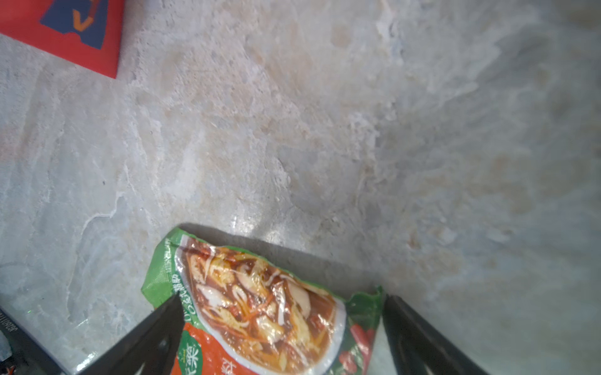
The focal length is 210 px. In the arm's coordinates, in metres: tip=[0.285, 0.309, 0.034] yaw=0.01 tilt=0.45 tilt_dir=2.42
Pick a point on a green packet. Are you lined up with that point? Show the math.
Green packet: pixel (268, 323)
Going straight down, the gripper lands at: (286, 299)
Offset right in the image ≈ -0.009 m
Offset up in the image ≈ -0.014 m
Image right, in the arm's axes = (cos(yaw), sin(yaw)) = (cos(0.01), sin(0.01)) = (1.000, 0.010)
Image up, in the arm's axes = (-sin(yaw), cos(yaw)) = (-0.010, 1.000)
Move = offset right * image right + offset up * image up = -0.009 * (1.000, 0.010) + (-0.014) * (-0.010, 1.000) = (-0.009, -0.014) m
Goal = tip + move = (0.285, 0.309) + (-0.009, -0.014) = (0.276, 0.295) m
Distance to move = sqrt((-0.009)^2 + (-0.014)^2) = 0.017 m
Lined up (within 0.02 m)? 0.017 < 0.02, so yes
